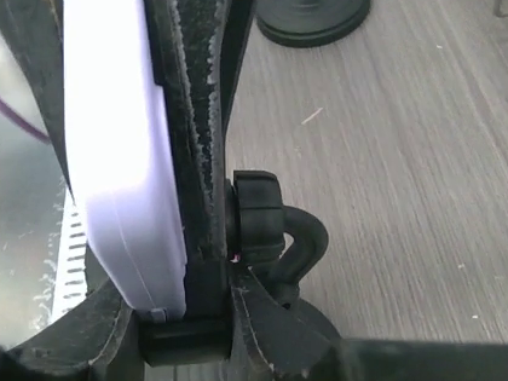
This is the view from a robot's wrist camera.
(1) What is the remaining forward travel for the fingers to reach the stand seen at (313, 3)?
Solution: 35.5 centimeters from the fingertips.
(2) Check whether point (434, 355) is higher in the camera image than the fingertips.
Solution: No.
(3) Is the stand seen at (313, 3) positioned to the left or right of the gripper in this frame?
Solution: Looks like right.
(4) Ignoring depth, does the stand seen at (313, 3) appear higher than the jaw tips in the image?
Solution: Yes.
